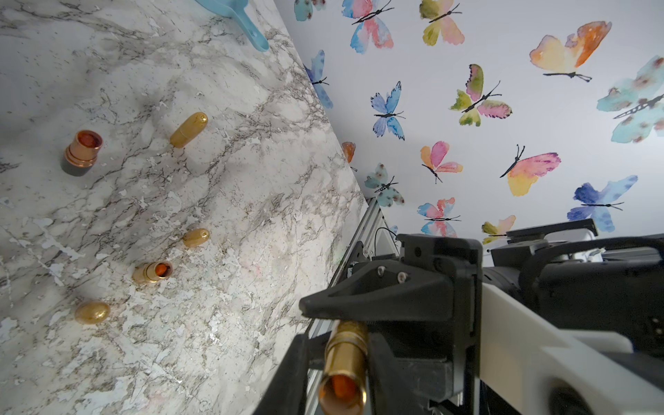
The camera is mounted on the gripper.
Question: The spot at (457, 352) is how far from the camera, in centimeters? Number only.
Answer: 12.0

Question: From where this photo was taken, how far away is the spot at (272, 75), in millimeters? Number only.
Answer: 498

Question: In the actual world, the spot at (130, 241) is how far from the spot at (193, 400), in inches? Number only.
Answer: 7.2

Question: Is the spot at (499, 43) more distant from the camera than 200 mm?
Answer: yes

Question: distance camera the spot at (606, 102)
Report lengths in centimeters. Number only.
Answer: 47.8

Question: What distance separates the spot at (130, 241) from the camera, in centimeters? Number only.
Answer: 25.1

